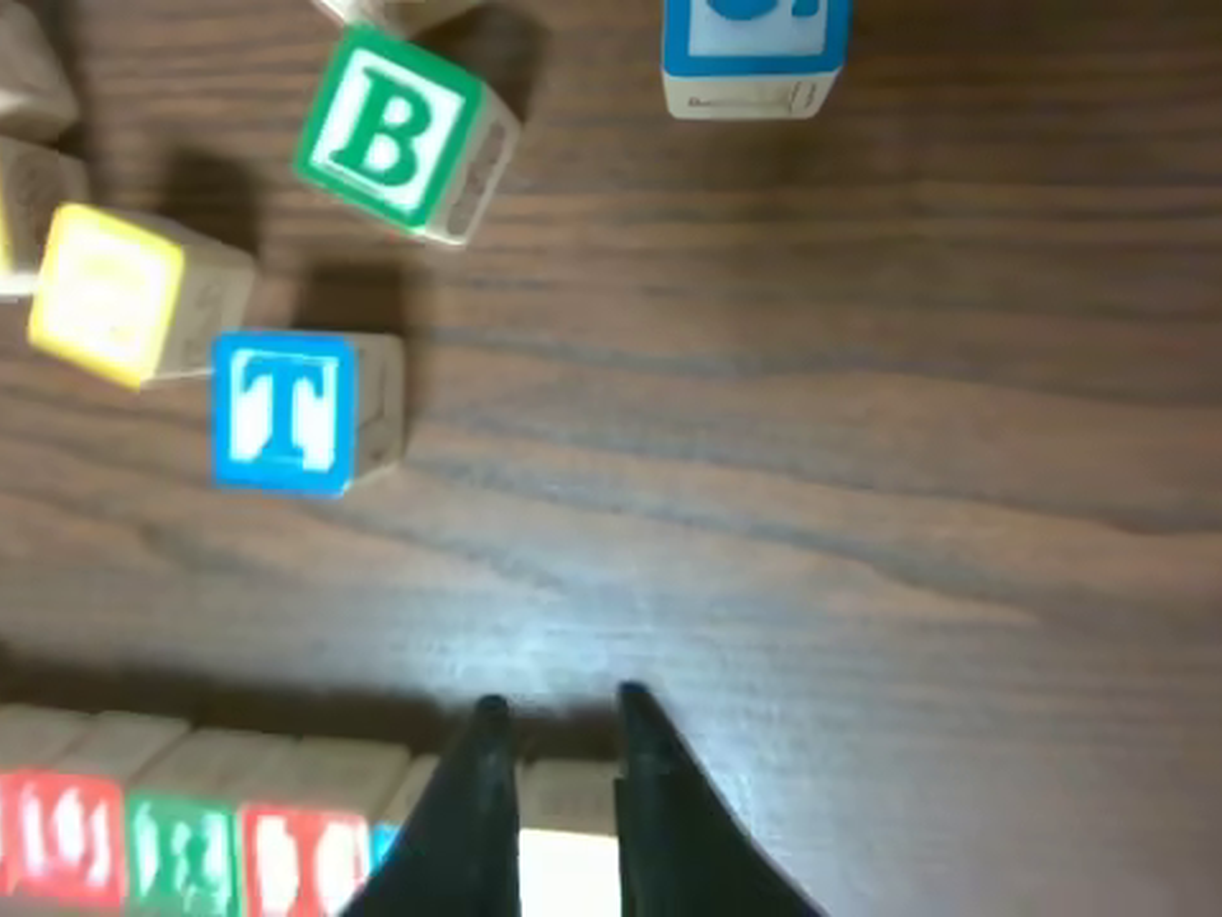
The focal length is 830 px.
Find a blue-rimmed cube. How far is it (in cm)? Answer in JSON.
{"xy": [754, 52], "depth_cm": 13.8}
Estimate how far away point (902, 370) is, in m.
0.170
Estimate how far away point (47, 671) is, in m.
0.223
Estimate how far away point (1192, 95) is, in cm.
15.3
